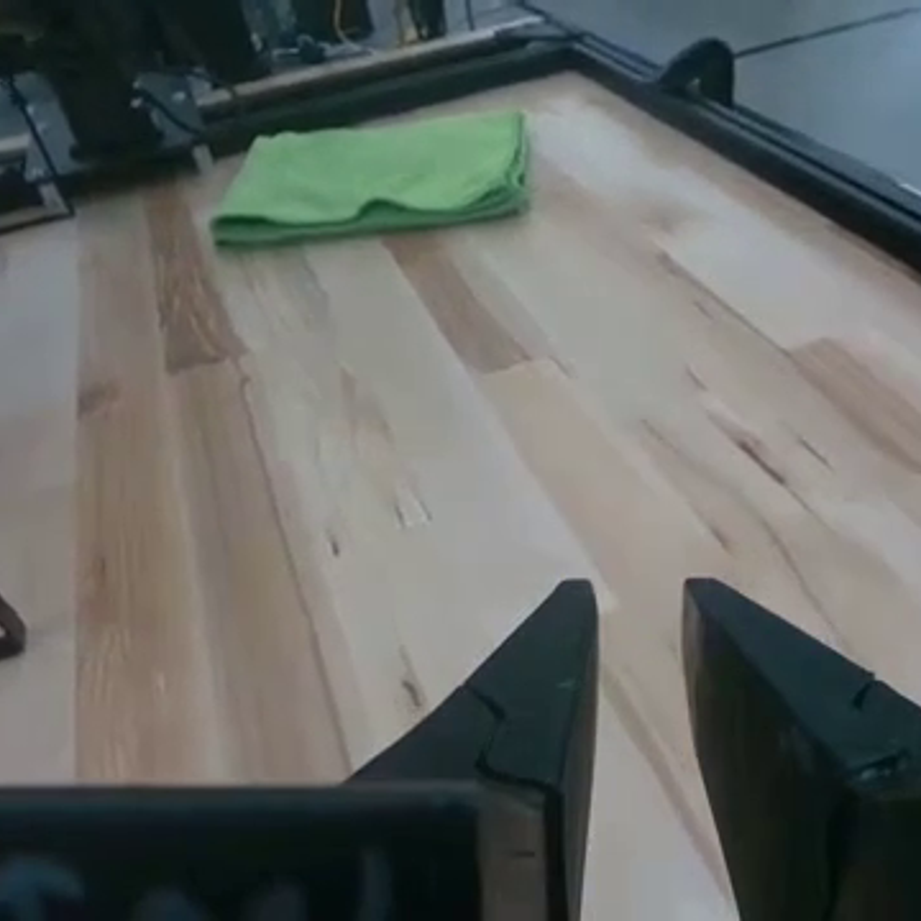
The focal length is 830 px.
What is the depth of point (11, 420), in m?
0.396
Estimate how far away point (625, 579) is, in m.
0.288
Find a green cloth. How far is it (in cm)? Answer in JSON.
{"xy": [420, 175], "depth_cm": 53.2}
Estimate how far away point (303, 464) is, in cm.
35.1
